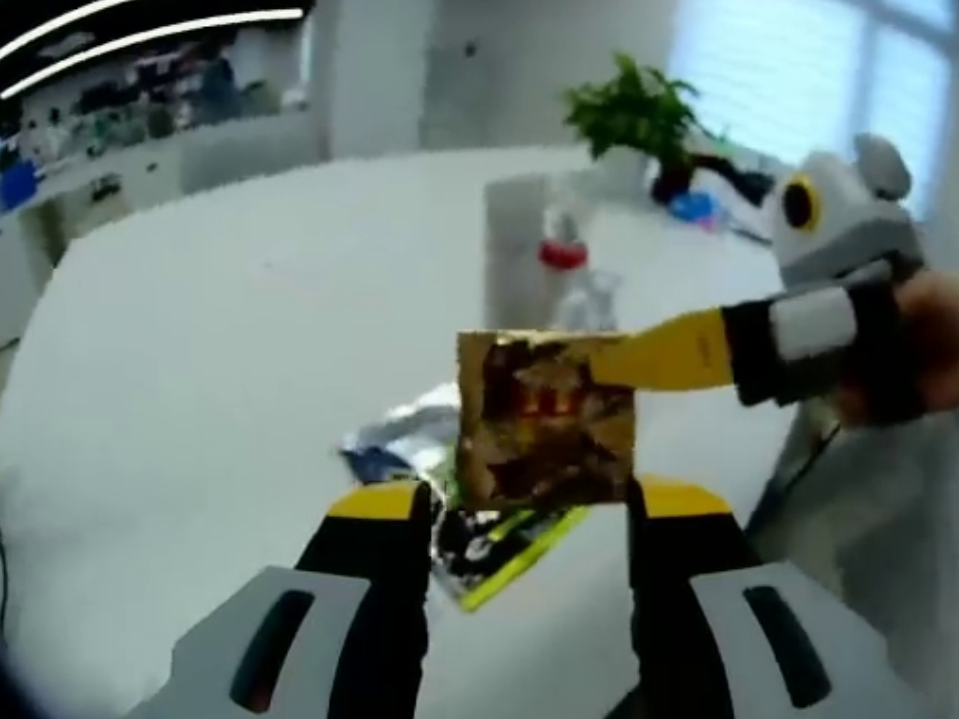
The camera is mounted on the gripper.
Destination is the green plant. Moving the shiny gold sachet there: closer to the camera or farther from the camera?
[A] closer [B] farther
[B]
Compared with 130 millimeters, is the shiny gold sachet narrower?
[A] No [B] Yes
[B]
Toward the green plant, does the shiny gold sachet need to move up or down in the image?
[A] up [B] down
[A]
